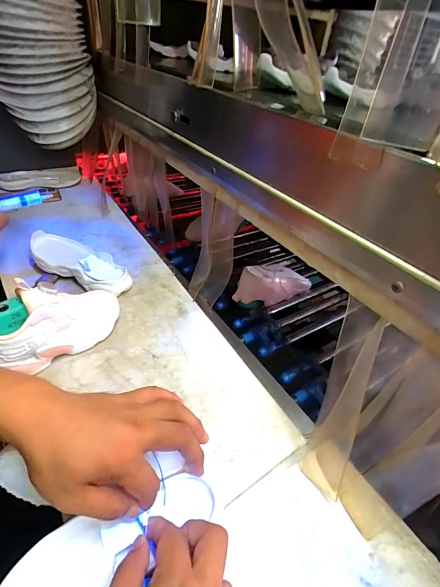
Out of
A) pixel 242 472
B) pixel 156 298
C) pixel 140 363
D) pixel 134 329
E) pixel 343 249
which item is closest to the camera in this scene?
pixel 343 249

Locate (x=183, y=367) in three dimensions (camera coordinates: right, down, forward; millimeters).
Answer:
(-52, 106, 476)

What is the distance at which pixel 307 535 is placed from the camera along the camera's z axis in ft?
1.070

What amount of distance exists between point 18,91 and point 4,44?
8.5 cm

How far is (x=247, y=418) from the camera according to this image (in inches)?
16.48

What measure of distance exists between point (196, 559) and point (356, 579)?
16.2cm

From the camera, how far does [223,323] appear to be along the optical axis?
56.2 cm

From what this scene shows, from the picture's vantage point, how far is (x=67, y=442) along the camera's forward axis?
0.261 metres

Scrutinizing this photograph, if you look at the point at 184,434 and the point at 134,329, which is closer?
the point at 184,434

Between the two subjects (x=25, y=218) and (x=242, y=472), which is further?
(x=25, y=218)

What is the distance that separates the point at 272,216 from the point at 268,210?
0.010 metres

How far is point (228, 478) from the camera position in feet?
1.200

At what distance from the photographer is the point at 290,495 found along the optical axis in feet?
1.155

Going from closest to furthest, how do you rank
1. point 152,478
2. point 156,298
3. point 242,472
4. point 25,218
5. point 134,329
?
point 152,478
point 242,472
point 134,329
point 156,298
point 25,218

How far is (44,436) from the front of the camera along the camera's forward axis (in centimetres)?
26.1

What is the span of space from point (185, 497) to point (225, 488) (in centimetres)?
5.9

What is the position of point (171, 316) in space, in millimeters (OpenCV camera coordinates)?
(-81, 39, 553)

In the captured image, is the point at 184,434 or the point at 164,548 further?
the point at 184,434

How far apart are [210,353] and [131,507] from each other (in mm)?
235

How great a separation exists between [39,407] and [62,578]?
0.459 ft

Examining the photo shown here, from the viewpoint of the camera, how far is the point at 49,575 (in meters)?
0.268

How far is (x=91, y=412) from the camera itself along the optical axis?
289 mm

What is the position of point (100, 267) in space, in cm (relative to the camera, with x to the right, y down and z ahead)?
(-22.2, -4.9, 61.8)
